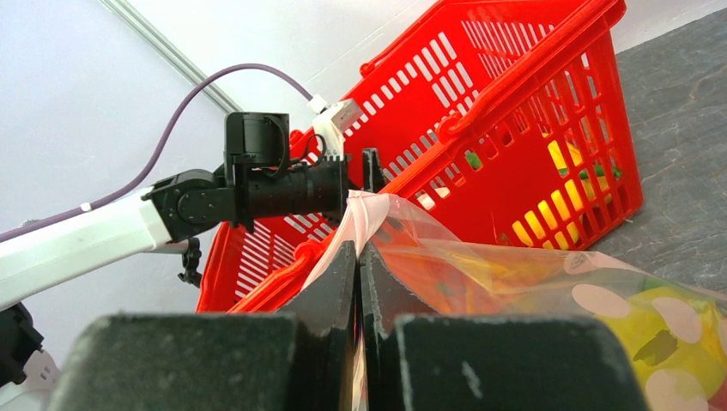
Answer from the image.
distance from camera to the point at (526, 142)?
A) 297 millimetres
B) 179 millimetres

A

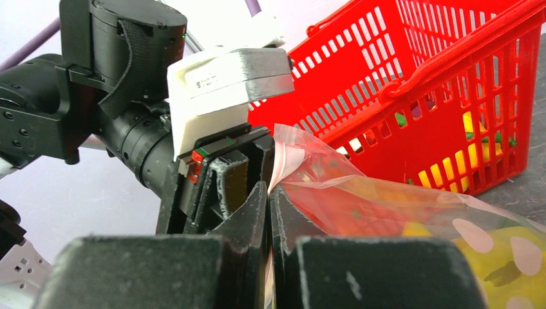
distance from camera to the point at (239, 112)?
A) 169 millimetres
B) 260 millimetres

A

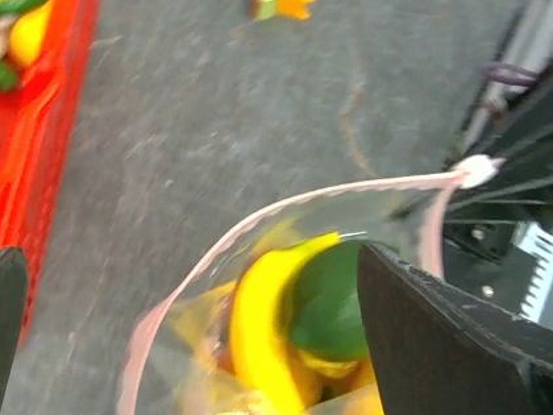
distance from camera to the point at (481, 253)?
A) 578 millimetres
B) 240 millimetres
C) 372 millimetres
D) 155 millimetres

A

